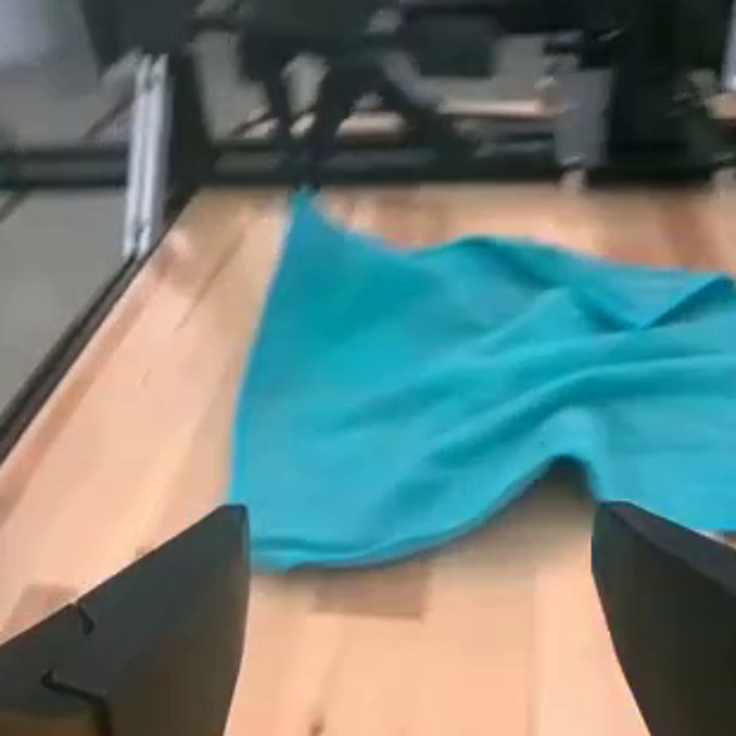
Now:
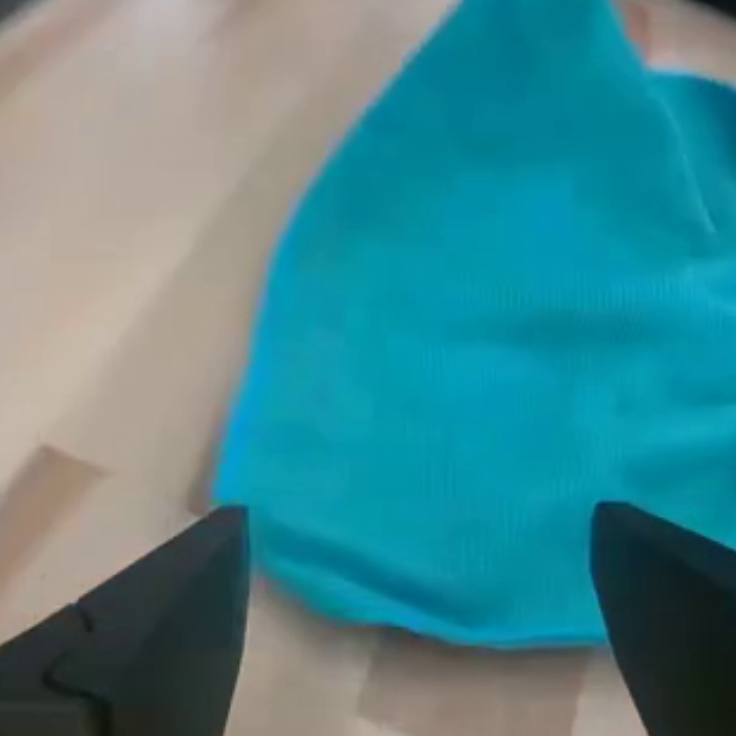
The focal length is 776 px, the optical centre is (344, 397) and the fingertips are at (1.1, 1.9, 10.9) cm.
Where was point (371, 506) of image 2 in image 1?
[307, 522]
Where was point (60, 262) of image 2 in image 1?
[129, 465]
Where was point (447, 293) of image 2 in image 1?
[333, 408]
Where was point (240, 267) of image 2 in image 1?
[220, 436]
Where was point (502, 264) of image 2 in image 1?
[361, 382]
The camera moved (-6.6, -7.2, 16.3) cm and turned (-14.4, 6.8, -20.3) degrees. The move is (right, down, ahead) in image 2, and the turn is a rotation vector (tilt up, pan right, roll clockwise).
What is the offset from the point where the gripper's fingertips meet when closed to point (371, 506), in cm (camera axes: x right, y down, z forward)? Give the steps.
Match in image 1: (307, 522)
Lens distortion: small
Without the rotation = (307, 522) rotated by (14.4, -6.8, 20.3) degrees = (209, 293)
Disparity in y = 293 - 506 = -213 px
Pixels from centre = 293 - 397 = -104 px
Depth = (focal length · move down - pixels from centre · move ahead) / disparity = (776 · (-7.2) - (-104) · 16.3) / (-213) = (-5587.2 - (-1695.2)) / (-213) = -3892 / (-213) = 18.3 cm
Right of the camera = (x - centre x) · depth / focal length = (371 - 344) · 18.3 / 776 = 0.6 cm
Down from the camera = (y - centre y) · depth / focal length = (506 - 397) · 18.3 / 776 = 2.6 cm
Offset = (right, down, depth) - fingertips = (0.6, 2.6, 18.3) - (1.1, 1.9, 10.9) = (-0.5, 0.7, 7.4) cm
Would the fingertips close on that exact spot? no
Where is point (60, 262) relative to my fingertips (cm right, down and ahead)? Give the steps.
Match in image 1: (129, 465)
Lens distortion: small
Without the rotation = (129, 465) rotated by (14.4, -6.8, 20.3) degrees = (46, 169)
Disparity in y = 169 - 262 = -93 px
Pixels from centre = 169 - 397 = -228 px
Depth = (focal length · move down - pixels from centre · move ahead) / disparity = (776 · (-7.2) - (-228) · 16.3) / (-93) = (-5587.2 - (-3716.4)) / (-93) = -1870.8 / (-93) = 20.1 cm
Right of the camera = (x - centre x) · depth / focal length = (60 - 344) · 20.1 / 776 = -7.4 cm
Down from the camera = (y - centre y) · depth / focal length = (262 - 397) · 20.1 / 776 = -3.5 cm
Offset = (right, down, depth) - fingertips = (-7.4, -3.5, 20.1) - (1.1, 1.9, 10.9) = (-8.5, -5.4, 9.2) cm
Would the fingertips close on that exact spot? no
